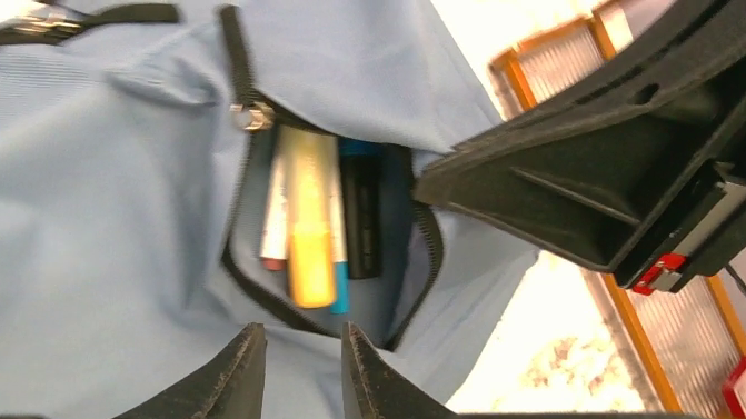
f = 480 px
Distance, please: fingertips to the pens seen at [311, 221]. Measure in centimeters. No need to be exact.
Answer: 12 cm
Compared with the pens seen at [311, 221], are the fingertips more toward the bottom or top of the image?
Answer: bottom
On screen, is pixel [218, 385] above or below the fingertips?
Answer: below
